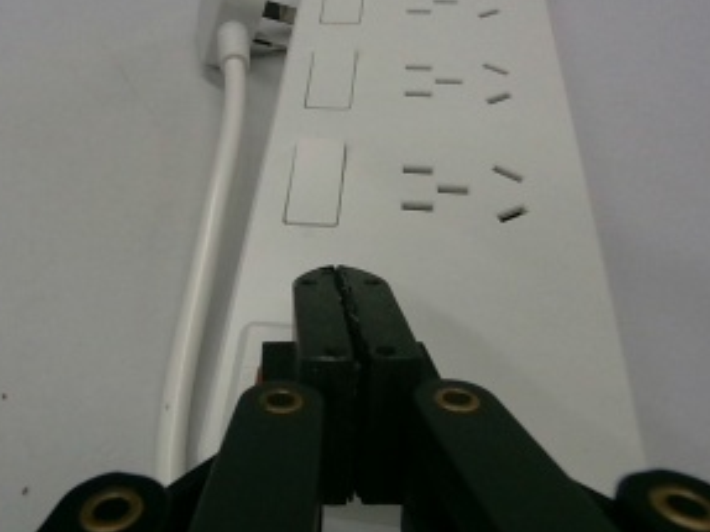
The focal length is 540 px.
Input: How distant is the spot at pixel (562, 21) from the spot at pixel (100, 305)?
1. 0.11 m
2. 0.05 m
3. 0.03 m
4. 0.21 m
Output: 4
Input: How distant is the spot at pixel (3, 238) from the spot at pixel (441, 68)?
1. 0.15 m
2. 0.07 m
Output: 1
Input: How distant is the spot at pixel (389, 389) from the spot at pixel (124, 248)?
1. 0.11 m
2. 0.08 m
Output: 1
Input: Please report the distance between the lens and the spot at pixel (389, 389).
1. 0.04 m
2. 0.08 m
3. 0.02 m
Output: 2
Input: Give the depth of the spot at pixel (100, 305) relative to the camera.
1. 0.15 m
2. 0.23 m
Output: 1
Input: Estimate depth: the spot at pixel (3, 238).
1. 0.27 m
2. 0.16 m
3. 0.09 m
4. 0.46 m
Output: 2
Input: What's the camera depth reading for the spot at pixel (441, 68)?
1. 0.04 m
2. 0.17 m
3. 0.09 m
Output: 2
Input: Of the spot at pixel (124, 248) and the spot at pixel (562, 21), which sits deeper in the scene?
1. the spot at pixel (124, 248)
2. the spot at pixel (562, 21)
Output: 2
